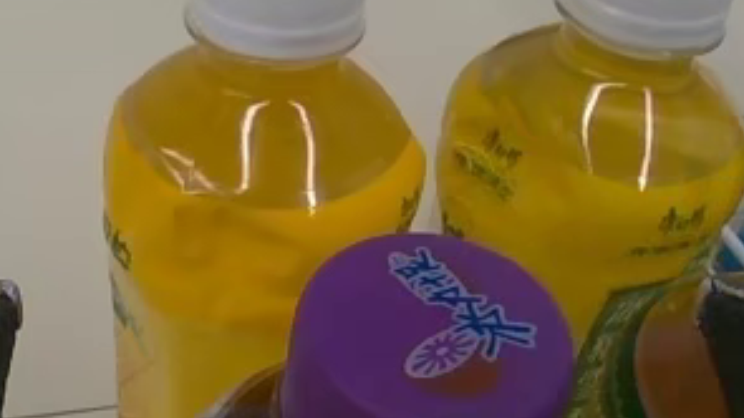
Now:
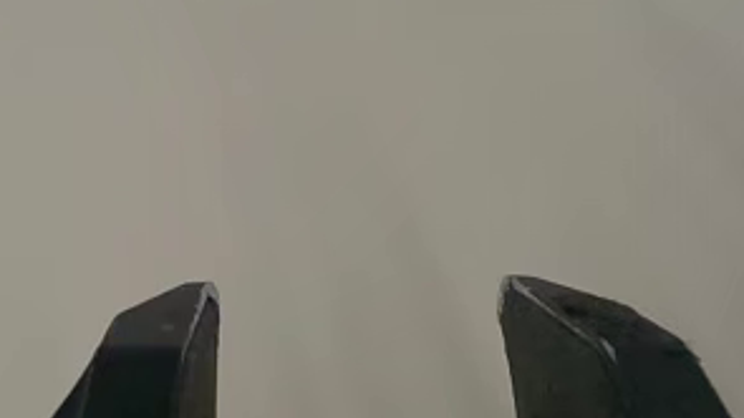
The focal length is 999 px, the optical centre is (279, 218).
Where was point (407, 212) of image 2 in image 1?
hidden
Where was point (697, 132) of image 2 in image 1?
hidden
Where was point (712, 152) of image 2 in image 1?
hidden
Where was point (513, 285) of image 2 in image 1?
on the gripper
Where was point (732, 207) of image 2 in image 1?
hidden
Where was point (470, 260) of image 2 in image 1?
hidden
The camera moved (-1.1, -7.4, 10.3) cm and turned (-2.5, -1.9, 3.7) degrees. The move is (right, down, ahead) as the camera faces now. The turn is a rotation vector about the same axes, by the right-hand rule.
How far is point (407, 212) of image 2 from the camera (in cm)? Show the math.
Same point in image 1: hidden, so can't triangulate
Depth by eye ≈ 29.3 cm
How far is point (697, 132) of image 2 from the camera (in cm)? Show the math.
Same point in image 1: hidden, so can't triangulate
Depth by eye ≈ 31.7 cm
